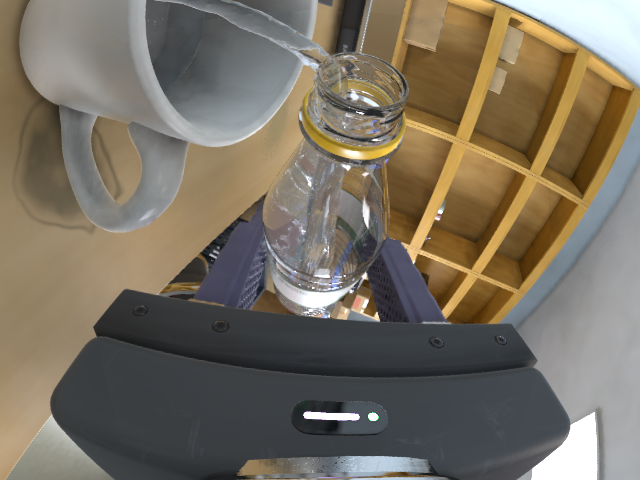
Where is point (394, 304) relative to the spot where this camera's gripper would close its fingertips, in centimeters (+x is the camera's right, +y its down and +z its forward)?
(3.2, 4.0, -9.3)

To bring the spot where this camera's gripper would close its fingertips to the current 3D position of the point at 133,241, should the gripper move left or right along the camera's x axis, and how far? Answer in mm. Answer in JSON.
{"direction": "left", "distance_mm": 122}

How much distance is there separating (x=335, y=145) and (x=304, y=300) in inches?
4.62

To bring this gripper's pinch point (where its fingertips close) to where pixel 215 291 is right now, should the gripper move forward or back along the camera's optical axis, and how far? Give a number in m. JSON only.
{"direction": "back", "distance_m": 0.109}

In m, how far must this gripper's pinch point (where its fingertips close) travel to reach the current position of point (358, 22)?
0.286

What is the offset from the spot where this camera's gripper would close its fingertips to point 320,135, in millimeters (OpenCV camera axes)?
(2, -13, -137)

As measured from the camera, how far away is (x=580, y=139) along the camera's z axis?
1.308 meters

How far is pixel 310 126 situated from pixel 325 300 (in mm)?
117

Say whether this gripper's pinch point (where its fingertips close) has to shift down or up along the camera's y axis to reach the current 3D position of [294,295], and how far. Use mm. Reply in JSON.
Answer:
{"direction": "down", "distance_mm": 46}

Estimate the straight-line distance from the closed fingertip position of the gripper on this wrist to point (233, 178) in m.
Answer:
0.105

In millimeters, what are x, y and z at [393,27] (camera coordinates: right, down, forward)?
(136, -393, 430)

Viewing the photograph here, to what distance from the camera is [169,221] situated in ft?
0.645

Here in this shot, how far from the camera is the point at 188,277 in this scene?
1.742ft

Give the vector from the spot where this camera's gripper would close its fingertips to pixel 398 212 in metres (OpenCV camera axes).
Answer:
(0.612, -0.201, 2.005)

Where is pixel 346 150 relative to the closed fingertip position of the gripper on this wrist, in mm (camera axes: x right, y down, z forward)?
(8, -9, -137)

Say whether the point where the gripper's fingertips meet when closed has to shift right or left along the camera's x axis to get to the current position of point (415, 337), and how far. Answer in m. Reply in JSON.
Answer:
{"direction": "right", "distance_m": 0.028}

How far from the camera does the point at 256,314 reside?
3.01 inches

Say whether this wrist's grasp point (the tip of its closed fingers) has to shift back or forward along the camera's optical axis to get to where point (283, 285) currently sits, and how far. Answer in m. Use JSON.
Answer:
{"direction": "back", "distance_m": 0.045}

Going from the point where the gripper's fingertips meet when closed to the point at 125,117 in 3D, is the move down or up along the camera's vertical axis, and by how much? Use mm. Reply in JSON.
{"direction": "up", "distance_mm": 19}

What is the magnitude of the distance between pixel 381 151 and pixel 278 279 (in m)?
0.106
